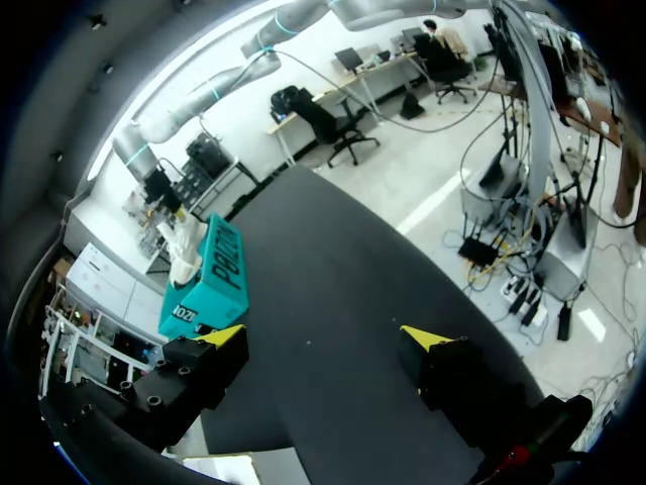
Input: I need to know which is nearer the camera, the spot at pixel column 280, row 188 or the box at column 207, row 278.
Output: the box at column 207, row 278
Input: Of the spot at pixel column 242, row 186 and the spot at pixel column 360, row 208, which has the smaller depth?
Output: the spot at pixel column 360, row 208
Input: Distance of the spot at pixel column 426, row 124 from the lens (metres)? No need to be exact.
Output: around 2.0 metres
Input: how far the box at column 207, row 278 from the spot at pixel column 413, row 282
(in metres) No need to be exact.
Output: around 0.5 metres
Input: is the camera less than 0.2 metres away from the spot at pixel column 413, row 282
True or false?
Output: false
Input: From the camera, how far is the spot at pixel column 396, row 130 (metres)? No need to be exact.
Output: around 2.2 metres
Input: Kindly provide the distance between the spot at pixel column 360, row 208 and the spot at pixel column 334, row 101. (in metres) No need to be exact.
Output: around 3.1 metres
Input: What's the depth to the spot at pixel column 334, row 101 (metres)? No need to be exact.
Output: around 2.7 metres
